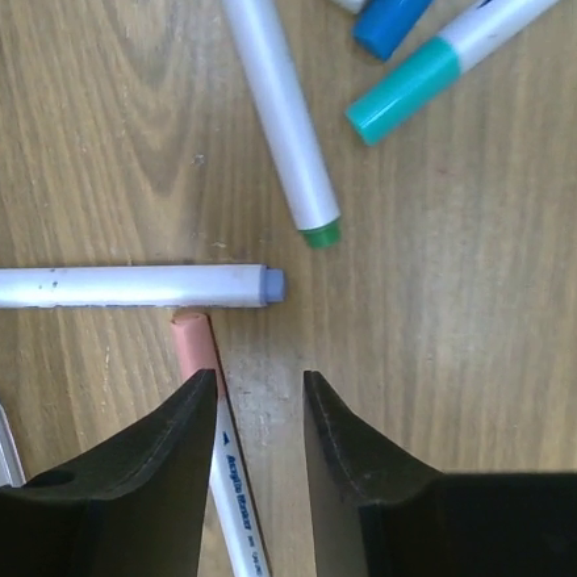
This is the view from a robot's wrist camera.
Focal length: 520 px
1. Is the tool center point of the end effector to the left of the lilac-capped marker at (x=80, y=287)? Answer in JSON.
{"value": false}
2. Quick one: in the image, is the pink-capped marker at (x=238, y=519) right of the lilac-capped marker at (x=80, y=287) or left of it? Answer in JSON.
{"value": "right"}
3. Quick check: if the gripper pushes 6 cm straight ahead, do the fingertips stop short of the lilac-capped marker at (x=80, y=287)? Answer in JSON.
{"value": false}
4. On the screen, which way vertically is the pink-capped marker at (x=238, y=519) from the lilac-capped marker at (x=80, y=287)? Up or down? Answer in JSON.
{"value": "down"}
